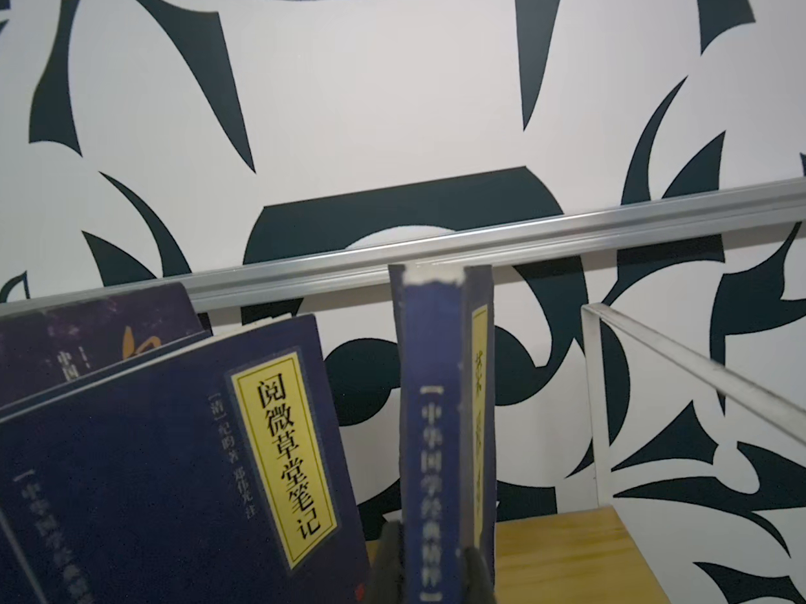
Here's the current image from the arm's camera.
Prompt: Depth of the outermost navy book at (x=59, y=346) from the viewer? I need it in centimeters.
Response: Around 17.0 centimeters.

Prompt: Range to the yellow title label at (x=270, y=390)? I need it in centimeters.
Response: Around 19.8 centimeters.

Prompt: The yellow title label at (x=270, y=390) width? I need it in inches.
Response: Around 1.2 inches.

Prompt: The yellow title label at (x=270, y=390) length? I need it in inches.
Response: Around 3.6 inches.

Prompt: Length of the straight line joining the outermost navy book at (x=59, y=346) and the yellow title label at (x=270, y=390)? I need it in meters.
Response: Around 0.079 meters.

